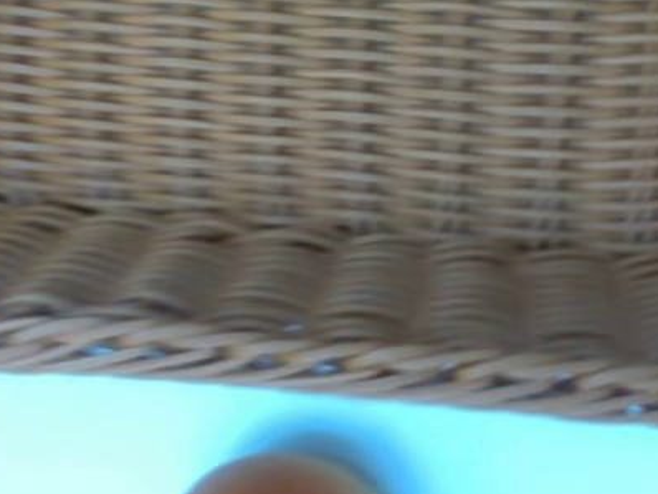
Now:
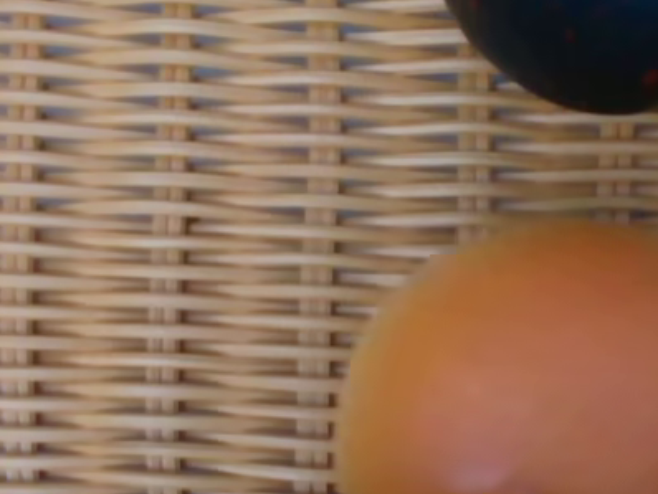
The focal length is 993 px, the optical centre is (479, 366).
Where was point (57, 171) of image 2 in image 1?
out of view
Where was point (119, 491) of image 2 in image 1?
[332, 164]
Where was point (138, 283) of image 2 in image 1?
[346, 24]
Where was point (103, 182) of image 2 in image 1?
out of view
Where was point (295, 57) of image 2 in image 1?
out of view
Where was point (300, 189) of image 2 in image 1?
out of view
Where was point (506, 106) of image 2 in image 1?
out of view
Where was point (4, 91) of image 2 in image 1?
out of view
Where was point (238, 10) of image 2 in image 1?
out of view
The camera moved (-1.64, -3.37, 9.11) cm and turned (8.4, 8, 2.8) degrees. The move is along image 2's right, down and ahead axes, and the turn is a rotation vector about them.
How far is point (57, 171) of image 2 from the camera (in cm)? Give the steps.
Match in image 1: out of view, so can't triangulate
Depth ≈ 16.9 cm
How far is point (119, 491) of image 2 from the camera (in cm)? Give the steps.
Match in image 1: (332, 164)
Lens distortion: small
Without the rotation = (332, 164) rotated by (-8.4, -8, -2.8) degrees = (184, 319)
Shift in y = 319 - 491 = -172 px
Pixels from centre = 319 - 366 = -47 px
Depth = (focal length * move down - pixels from centre * move ahead) / shift = (993 * (-3.37) - (-47) * 9.11) / (-172) = (-3346.41 - (-428.17)) / (-172) = -2918.24 / (-172) = 17.0 cm
